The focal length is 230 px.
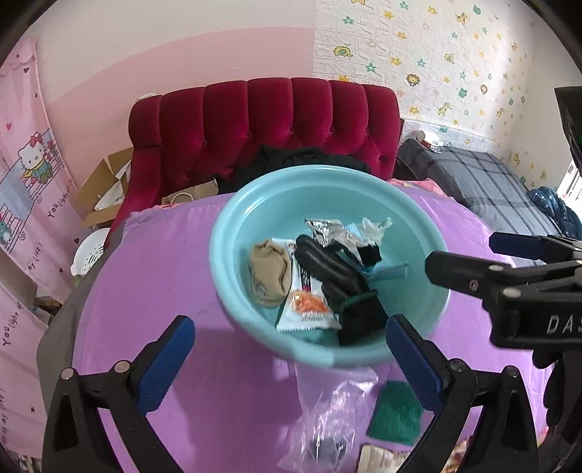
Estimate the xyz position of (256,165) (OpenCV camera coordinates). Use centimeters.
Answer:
(-12.2, -25.0, 77.6)

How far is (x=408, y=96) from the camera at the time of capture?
38.75 inches

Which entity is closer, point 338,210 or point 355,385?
point 355,385

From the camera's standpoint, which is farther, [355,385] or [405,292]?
[405,292]

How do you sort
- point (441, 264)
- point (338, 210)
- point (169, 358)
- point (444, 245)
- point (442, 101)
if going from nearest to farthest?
point (169, 358) < point (441, 264) < point (444, 245) < point (338, 210) < point (442, 101)

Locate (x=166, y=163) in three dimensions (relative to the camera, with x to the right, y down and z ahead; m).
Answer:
(-0.526, -0.319, 0.841)

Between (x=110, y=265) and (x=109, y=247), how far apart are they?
0.051 metres

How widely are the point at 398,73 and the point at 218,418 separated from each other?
4.659ft

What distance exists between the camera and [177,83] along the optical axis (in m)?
0.760

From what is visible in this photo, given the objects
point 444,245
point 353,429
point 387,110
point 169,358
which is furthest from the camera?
point 387,110

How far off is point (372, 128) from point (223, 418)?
1130 millimetres

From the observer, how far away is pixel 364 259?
0.255 metres

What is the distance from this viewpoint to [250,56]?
2.483ft

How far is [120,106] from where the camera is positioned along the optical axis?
2.413ft

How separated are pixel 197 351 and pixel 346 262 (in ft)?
0.694

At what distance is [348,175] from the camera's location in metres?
0.322

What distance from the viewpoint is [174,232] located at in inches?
13.62

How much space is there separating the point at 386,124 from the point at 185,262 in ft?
3.407

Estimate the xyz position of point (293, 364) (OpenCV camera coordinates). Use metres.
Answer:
(0.003, 0.144, 0.229)

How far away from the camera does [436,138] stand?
1098 millimetres

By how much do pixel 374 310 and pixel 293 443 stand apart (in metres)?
0.176

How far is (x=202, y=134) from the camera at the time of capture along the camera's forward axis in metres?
0.825

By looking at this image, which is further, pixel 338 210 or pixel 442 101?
pixel 442 101
